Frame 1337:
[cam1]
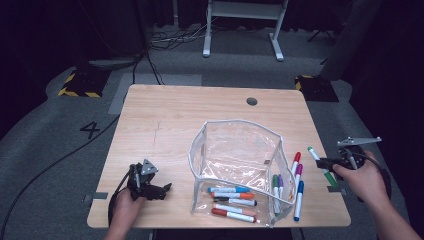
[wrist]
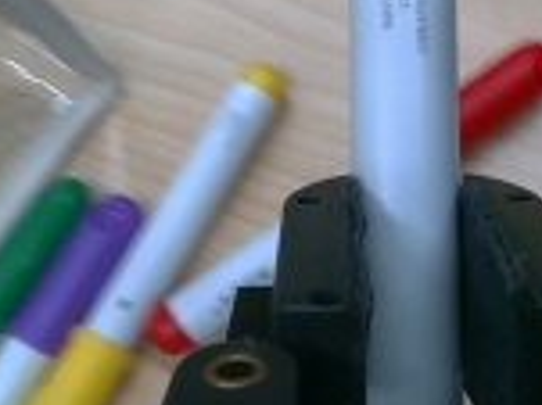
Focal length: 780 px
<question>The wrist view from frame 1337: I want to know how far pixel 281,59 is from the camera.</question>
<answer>The camera is separated from pixel 281,59 by 0.244 m.</answer>
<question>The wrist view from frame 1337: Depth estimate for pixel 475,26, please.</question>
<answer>Relative to the camera, pixel 475,26 sits at a depth of 0.235 m.</answer>
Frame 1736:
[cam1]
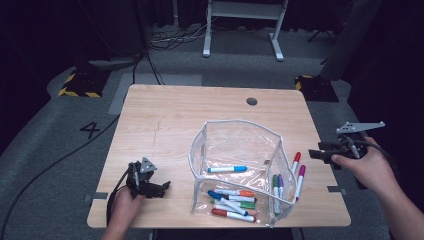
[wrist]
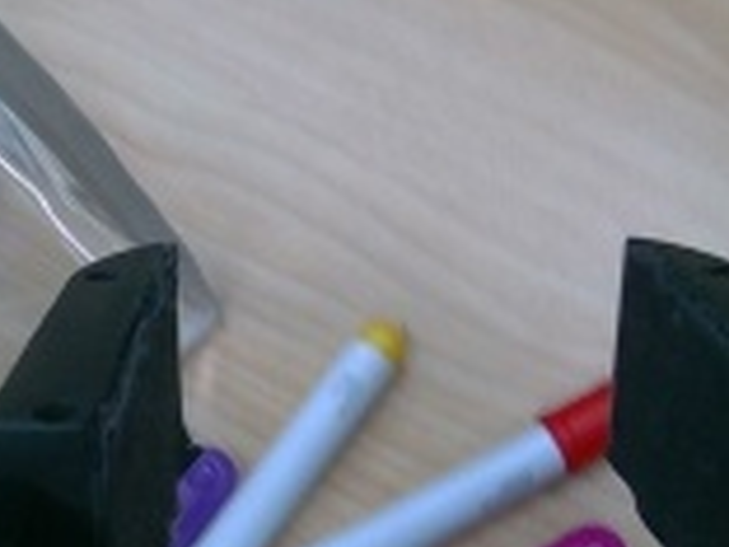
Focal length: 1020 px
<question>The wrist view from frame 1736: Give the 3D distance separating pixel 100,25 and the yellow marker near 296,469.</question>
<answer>The distance from pixel 100,25 to the yellow marker near 296,469 is 0.165 m.</answer>
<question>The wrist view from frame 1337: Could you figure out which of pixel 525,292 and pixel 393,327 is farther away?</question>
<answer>Given pixel 525,292 and pixel 393,327, the farther one from the lens is pixel 393,327.</answer>
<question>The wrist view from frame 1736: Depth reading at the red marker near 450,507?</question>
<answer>The red marker near 450,507 sits 0.255 m from the camera.</answer>
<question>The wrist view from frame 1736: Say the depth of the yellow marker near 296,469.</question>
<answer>The yellow marker near 296,469 is at a depth of 0.260 m.</answer>
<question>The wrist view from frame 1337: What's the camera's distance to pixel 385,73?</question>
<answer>Along the camera's viewing axis, pixel 385,73 is 0.113 m out.</answer>
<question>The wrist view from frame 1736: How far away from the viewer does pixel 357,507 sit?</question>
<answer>From the lens, pixel 357,507 is about 0.268 m away.</answer>
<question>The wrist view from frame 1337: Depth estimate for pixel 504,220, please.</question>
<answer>The image puts pixel 504,220 at a depth of 0.092 m.</answer>
